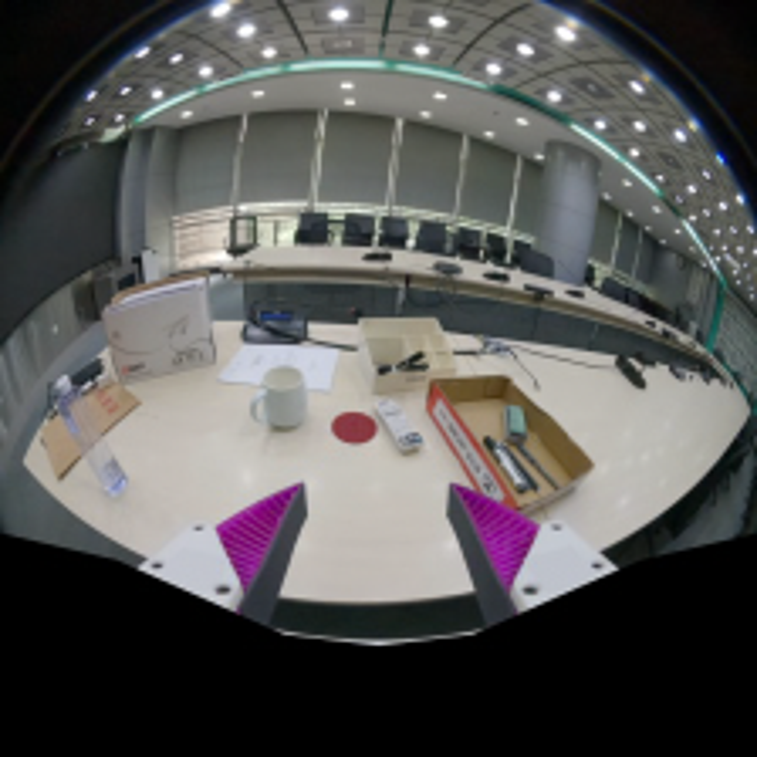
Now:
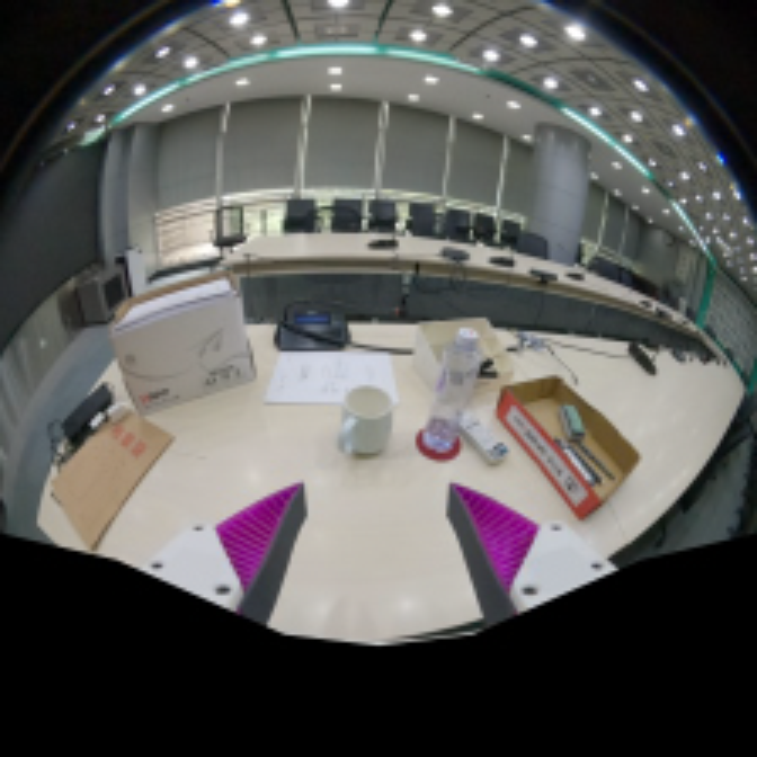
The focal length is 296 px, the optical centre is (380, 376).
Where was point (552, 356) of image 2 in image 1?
[515, 361]
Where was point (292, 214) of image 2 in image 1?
[304, 227]
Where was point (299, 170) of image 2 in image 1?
[313, 184]
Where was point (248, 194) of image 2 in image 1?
[263, 204]
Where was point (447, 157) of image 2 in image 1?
[460, 175]
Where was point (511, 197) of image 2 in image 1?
[523, 217]
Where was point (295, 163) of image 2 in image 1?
[310, 177]
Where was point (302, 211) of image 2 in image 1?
[312, 224]
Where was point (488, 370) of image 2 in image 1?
[417, 362]
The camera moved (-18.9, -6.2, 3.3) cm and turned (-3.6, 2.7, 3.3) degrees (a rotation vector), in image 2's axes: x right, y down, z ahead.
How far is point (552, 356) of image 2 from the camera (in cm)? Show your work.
In image 1: (515, 361)
Lens distortion: too large to triangulate
Depth by eye ≈ 90.7 cm
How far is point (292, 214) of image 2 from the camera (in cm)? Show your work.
In image 1: (304, 227)
Lens distortion: too large to triangulate
Depth by eye ≈ 398.9 cm
